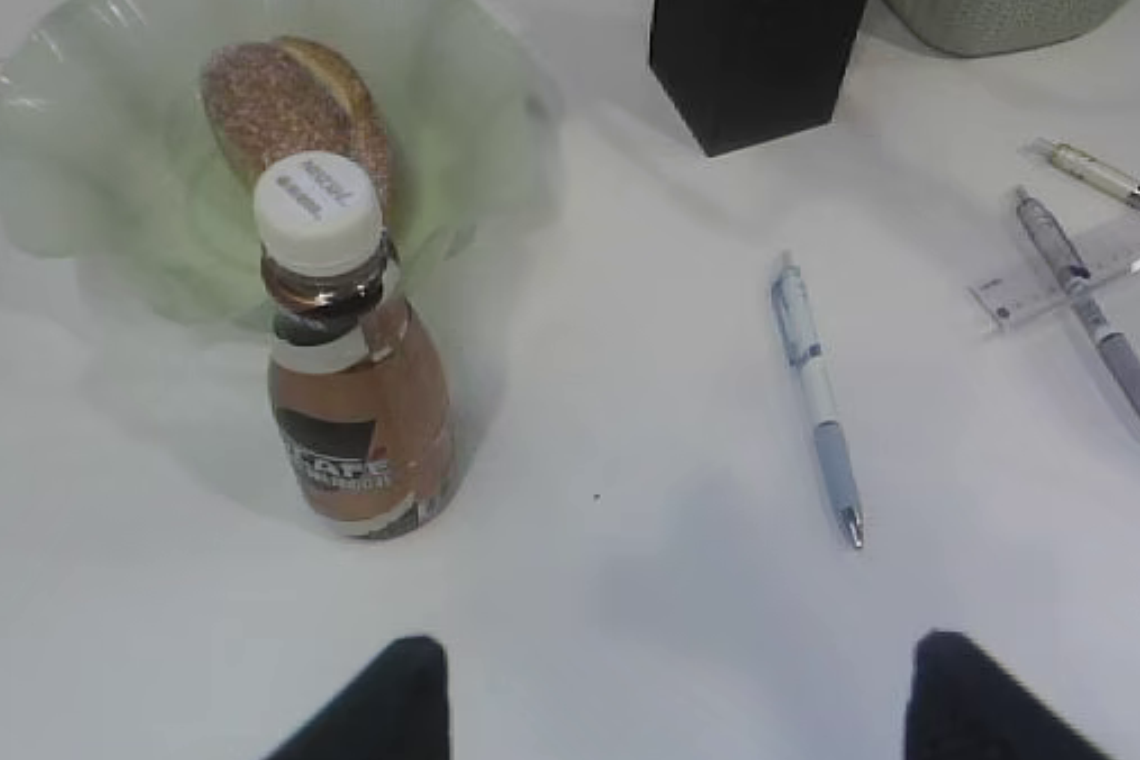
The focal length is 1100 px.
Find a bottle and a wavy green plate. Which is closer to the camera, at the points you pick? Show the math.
Bottle: at (354, 381), depth: about 33.7 cm
Wavy green plate: at (113, 172), depth: about 47.7 cm
Compare the depths: 33.7 < 47.7
Closer: bottle
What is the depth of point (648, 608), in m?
0.419
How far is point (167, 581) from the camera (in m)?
0.405
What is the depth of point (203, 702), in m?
0.384
